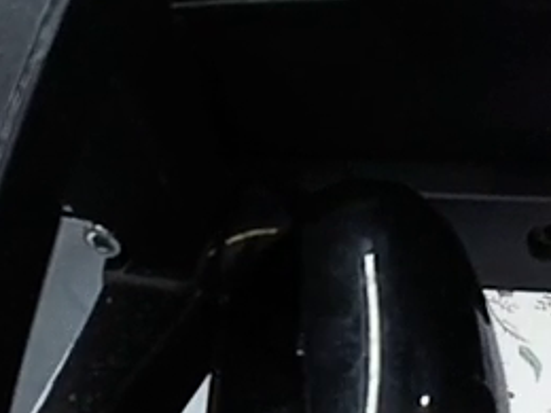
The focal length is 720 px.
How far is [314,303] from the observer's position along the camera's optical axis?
7.4cm

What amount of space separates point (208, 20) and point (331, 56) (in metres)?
0.017

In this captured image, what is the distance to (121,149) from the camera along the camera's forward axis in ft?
0.259

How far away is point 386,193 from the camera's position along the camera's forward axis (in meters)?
0.085

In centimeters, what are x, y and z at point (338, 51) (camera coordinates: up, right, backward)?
(1.9, 0.8, -8.7)

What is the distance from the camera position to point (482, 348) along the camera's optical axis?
7.2 centimetres

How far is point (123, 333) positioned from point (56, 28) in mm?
39

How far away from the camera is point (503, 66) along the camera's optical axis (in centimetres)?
8.0

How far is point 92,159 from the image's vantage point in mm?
80

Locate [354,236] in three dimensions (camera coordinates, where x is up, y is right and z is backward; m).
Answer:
(-0.003, 0.009, -0.079)

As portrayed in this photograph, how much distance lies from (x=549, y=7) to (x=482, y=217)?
0.107ft

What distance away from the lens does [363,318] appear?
2.77 inches

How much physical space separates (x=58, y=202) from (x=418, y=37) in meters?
0.044

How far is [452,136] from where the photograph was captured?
9.1 centimetres

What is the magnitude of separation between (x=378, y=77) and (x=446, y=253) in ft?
0.078

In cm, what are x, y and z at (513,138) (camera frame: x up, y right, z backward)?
(0.8, 3.0, -8.9)

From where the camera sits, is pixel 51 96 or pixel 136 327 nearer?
pixel 51 96

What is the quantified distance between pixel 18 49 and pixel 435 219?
0.167ft

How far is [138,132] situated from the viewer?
0.079 metres
